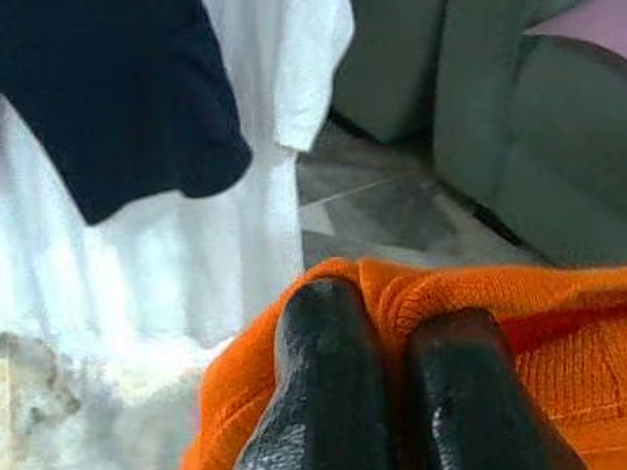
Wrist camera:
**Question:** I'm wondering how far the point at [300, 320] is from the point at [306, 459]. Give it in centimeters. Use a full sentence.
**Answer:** The direct distance between the point at [306, 459] and the point at [300, 320] works out to 2.6 cm.

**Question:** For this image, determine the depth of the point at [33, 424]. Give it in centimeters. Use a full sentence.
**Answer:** Along the camera's viewing axis, the point at [33, 424] is 86.6 cm out.

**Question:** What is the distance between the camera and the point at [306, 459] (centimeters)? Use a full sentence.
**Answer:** The point at [306, 459] has a depth from the camera of 6.1 cm.

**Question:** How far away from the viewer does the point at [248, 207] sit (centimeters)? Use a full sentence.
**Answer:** Seen from the camera, the point at [248, 207] lies at a depth of 79.6 cm.

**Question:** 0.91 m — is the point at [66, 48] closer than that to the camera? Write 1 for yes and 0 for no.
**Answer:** 1

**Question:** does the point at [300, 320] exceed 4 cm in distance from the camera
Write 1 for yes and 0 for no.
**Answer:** 1

